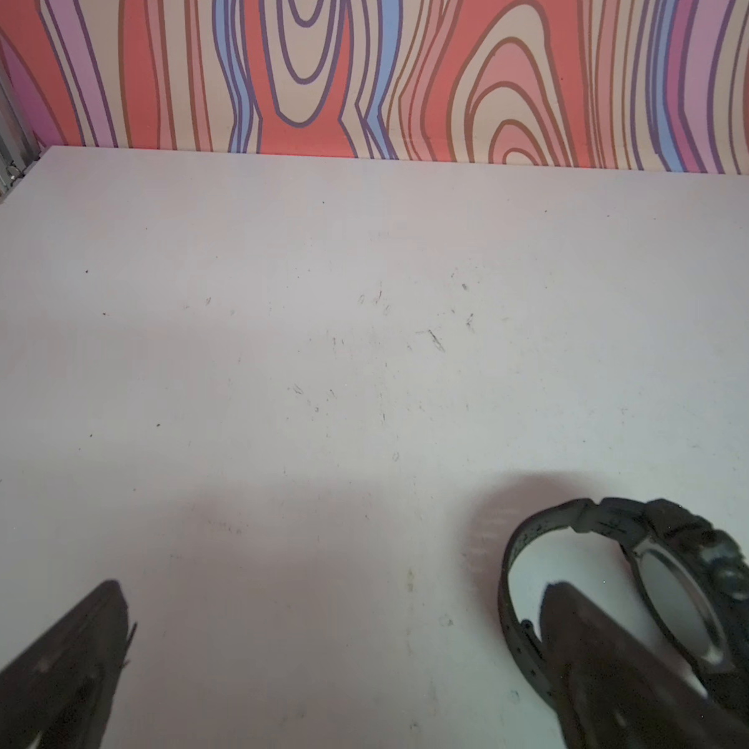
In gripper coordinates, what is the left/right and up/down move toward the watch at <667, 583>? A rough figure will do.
right 12 centimeters; down 4 centimeters
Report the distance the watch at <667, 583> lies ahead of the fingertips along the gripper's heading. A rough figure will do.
roughly 3 centimeters
